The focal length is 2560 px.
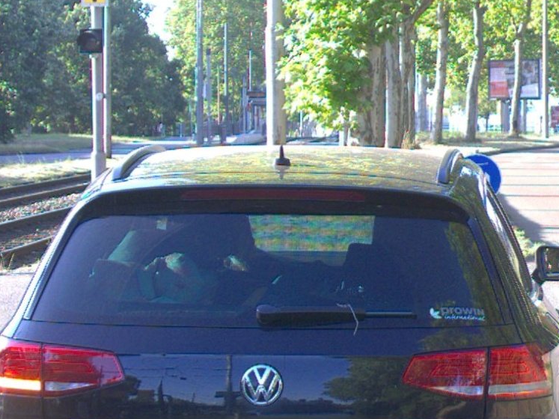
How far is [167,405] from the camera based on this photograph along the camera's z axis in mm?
6735

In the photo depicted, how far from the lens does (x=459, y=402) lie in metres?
6.78

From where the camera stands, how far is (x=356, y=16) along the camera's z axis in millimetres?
41060

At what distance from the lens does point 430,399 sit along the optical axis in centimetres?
670

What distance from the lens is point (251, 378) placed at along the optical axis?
637 cm

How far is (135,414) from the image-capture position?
6.70m

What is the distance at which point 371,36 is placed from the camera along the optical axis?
1597 inches

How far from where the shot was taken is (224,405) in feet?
21.9

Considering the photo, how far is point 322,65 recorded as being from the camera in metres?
40.9

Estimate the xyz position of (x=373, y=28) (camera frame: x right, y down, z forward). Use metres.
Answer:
(1.49, -2.85, 40.54)
